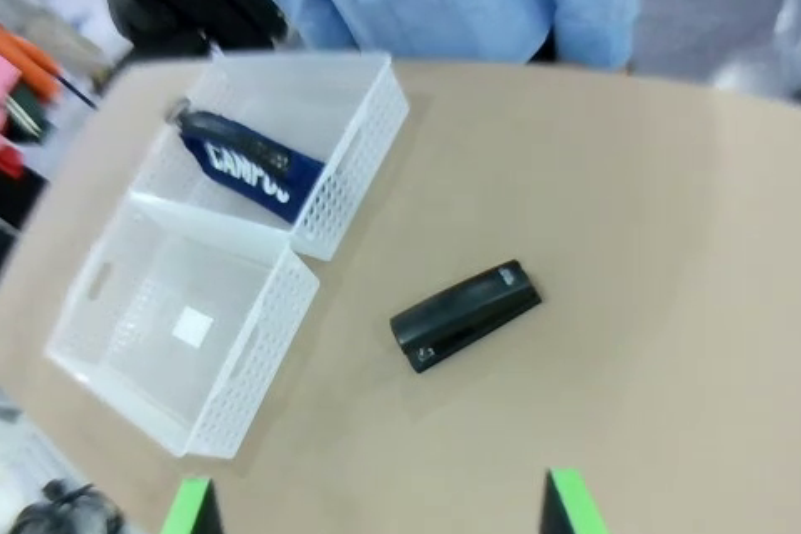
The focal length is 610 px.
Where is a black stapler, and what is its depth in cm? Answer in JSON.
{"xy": [450, 320], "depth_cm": 45.8}
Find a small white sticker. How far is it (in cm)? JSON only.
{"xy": [194, 322], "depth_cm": 64.8}
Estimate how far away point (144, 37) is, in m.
2.215
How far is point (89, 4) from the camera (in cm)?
403.1
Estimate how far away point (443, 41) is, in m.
0.639
